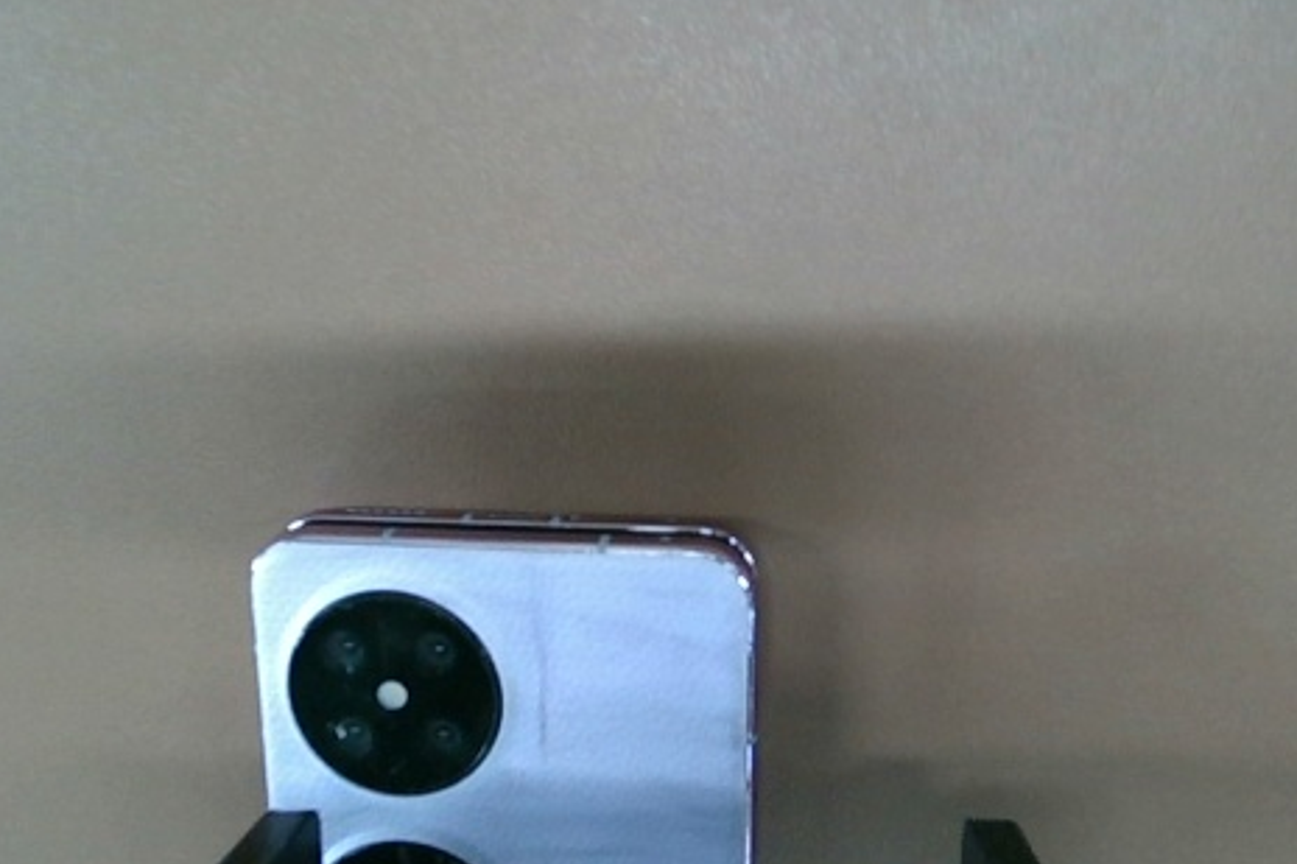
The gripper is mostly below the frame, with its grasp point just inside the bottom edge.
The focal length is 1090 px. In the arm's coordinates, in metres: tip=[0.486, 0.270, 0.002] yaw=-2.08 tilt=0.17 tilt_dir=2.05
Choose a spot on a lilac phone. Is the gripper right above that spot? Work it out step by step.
Lilac phone: at (510, 798)
Spot straight below the gripper: (645, 841)
Error right in the image ≈ -0.017 m
Error up in the image ≈ 0.014 m
Image right, in the arm's axes = (cos(yaw), sin(yaw)) = (cos(-2.08), sin(-2.08)) = (-0.487, -0.873)
Image up, in the arm's axes = (-sin(yaw), cos(yaw)) = (0.873, -0.487)
Move = error right × image right + error up × image up = -0.017 × (-0.487, -0.873) + 0.014 × (0.873, -0.487) = (0.021, 0.008) m
Goal = tip + move = (0.486, 0.270) + (0.021, 0.008) = (0.507, 0.278) m
Distance to move = √(0.021² + 0.008²) = 0.022 m
Lined up (within 0.02 m)? 0.022 ≥ 0.02, so no
